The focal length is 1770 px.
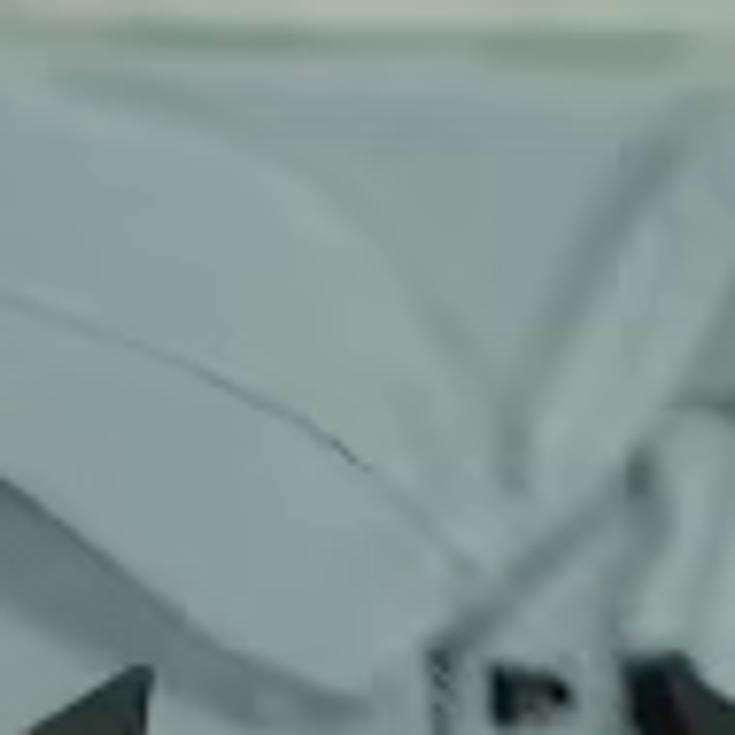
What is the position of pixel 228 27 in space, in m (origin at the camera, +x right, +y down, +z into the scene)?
(-0.029, -0.071, 0.368)

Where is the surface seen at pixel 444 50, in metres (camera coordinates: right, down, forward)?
(0.016, -0.064, 0.357)

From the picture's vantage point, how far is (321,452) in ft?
1.106

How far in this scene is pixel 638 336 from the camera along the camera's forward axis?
33.4cm

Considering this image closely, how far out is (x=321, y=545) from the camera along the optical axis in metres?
0.337

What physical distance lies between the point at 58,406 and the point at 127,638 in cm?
5.3

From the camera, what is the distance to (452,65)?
1.159ft

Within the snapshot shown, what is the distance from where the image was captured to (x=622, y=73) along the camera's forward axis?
1.141 ft

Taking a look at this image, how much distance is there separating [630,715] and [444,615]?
4.0cm

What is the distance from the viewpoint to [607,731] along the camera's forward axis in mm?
340

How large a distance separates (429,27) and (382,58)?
1.1 cm

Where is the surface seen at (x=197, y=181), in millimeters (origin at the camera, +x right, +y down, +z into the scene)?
(-33, -36, 346)

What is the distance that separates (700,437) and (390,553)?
63 mm

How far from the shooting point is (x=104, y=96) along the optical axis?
35.3 centimetres

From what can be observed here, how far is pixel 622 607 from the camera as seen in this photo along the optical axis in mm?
339

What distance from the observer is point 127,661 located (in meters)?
0.359

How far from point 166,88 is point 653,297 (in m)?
0.105

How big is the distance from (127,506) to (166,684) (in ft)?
0.143
